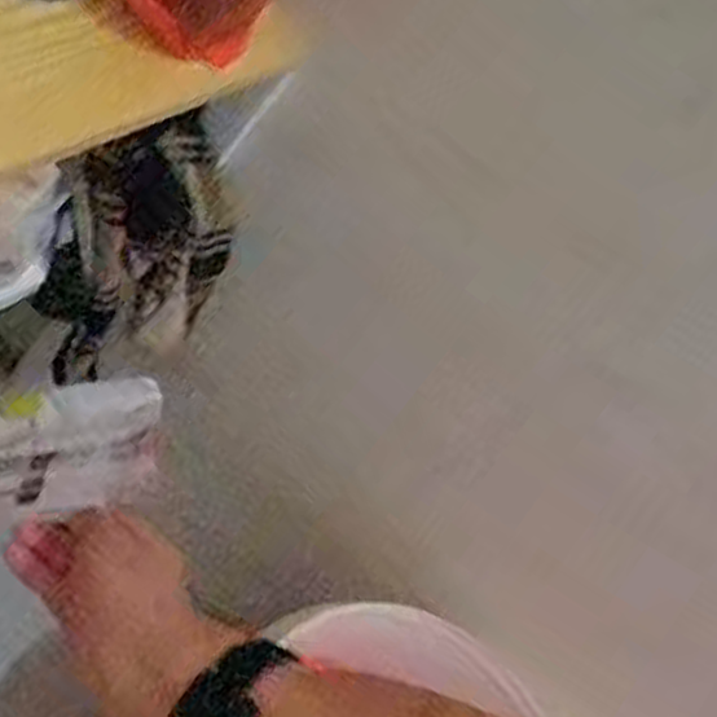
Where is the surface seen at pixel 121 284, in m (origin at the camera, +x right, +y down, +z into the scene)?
(-0.182, -0.057, 0.770)

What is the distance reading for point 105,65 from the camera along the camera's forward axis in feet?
2.060

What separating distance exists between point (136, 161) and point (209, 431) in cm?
26.3

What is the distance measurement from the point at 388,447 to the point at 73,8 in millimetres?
416

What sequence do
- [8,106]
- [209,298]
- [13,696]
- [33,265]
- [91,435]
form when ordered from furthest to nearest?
[13,696] → [209,298] → [33,265] → [91,435] → [8,106]

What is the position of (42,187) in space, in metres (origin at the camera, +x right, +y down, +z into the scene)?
(-0.222, -0.120, 0.693)

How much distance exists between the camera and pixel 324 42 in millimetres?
687

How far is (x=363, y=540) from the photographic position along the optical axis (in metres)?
0.894

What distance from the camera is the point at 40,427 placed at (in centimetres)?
65.4

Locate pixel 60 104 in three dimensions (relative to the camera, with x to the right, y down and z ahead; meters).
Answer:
(-0.181, -0.154, 0.596)

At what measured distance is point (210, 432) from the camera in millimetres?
887

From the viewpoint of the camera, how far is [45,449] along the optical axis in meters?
0.650

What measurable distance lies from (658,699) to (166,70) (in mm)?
600

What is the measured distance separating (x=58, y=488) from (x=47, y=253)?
19.7cm

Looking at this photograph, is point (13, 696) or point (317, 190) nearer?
point (317, 190)

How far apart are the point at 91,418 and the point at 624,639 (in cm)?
45.1

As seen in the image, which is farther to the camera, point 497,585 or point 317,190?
point 497,585

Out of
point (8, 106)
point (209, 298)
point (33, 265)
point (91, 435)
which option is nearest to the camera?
point (8, 106)

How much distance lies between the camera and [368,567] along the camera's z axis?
2.970 ft

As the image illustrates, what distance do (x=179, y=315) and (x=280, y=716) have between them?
0.428 meters

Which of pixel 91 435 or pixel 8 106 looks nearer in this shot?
pixel 8 106

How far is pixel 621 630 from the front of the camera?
835 millimetres

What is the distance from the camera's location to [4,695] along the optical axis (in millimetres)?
956
